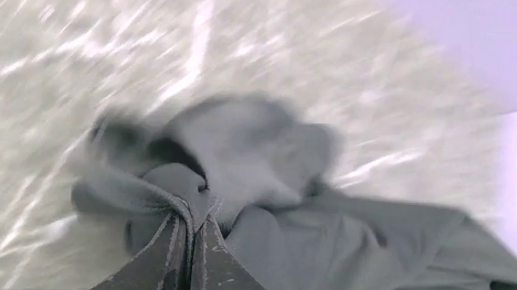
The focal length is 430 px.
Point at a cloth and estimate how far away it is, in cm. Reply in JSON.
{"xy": [365, 249], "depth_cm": 32.3}
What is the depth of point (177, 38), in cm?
43.0
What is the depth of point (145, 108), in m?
0.402
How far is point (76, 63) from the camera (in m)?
0.371
